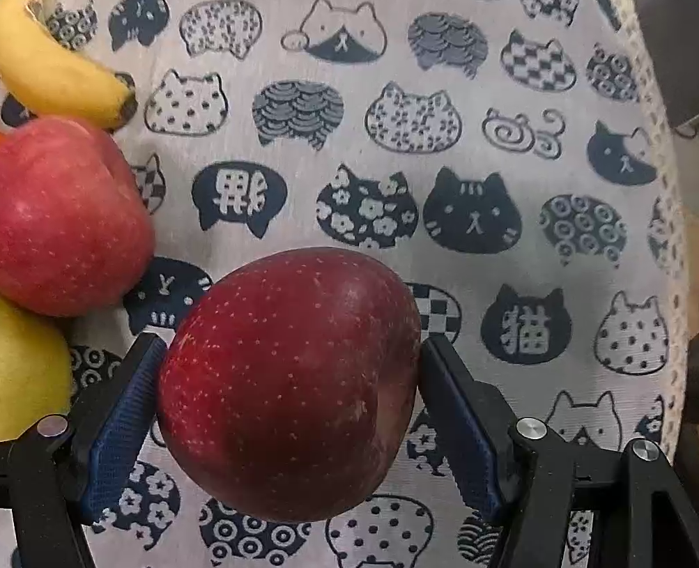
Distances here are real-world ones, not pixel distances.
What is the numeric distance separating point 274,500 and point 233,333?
0.124 feet

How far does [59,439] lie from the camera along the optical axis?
0.208 feet

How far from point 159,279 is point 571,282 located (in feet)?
0.547

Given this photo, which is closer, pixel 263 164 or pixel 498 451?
pixel 498 451

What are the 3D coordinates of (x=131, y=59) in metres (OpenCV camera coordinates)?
(-0.104, -0.107, 0.167)

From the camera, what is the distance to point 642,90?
168mm

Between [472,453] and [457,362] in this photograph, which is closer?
[472,453]

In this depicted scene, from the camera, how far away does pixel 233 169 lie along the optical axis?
171mm

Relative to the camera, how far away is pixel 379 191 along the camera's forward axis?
0.573 ft

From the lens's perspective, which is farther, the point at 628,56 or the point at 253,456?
the point at 628,56

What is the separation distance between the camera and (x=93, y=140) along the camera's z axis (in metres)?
0.116

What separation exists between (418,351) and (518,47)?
16.6cm

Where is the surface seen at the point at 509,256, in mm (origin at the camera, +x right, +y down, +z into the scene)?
(65, -10, 166)

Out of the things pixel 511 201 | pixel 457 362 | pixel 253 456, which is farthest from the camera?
pixel 511 201

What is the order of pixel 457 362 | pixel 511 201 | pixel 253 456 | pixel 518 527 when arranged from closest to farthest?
1. pixel 518 527
2. pixel 253 456
3. pixel 457 362
4. pixel 511 201

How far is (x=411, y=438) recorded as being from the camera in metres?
0.160

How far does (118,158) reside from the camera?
0.132 meters

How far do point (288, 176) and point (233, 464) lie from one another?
0.124 m

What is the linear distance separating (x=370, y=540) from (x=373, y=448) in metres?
0.088

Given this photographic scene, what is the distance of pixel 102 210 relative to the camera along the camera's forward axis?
0.108 meters

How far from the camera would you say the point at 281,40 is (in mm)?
178

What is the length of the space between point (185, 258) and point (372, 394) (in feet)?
0.354

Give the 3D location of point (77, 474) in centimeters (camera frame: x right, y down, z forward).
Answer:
(-4.6, 3.6, 5.9)
